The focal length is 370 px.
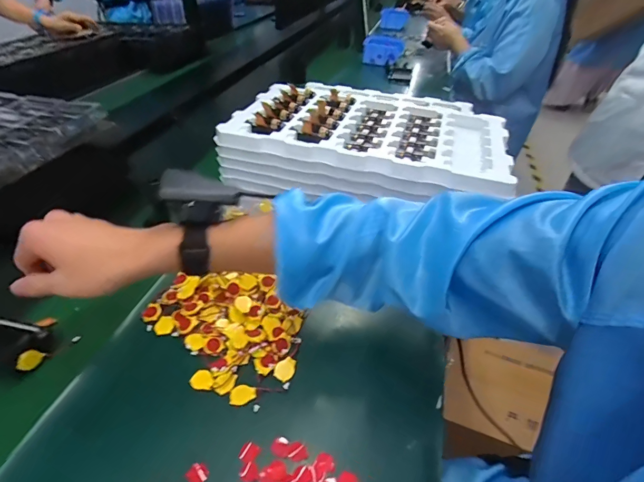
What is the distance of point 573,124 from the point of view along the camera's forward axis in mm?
2087

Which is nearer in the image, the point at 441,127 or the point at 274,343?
the point at 274,343

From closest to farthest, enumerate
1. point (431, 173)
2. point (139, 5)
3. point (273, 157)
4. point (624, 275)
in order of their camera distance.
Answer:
point (624, 275) < point (431, 173) < point (273, 157) < point (139, 5)

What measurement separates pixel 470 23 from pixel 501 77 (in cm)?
56.4

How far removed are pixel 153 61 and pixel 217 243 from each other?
1086 millimetres

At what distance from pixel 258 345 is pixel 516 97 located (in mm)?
1066

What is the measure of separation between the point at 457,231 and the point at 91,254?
0.302m

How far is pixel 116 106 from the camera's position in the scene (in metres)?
1.121

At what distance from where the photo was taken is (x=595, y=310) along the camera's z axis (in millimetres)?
229

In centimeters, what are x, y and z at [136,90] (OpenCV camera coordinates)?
(-57.6, -47.0, 114.1)

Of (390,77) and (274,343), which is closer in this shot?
(274,343)

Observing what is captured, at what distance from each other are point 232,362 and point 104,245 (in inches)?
6.71

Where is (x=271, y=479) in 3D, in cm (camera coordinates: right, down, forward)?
(-4.3, 20.4, 31.3)

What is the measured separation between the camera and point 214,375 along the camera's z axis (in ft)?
1.230

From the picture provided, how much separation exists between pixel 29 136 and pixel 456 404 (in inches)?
40.63

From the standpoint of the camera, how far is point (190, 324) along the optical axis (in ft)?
1.363

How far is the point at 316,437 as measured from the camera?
0.339 metres

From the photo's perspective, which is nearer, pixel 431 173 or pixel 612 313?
pixel 612 313

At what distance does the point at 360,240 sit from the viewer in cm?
33.7

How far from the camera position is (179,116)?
196.3 centimetres

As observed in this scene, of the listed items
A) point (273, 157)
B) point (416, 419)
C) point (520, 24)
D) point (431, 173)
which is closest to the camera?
point (416, 419)

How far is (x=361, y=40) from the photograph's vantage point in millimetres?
1401

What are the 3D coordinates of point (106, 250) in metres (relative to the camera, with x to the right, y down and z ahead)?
(-0.181, 0.008, 0.308)
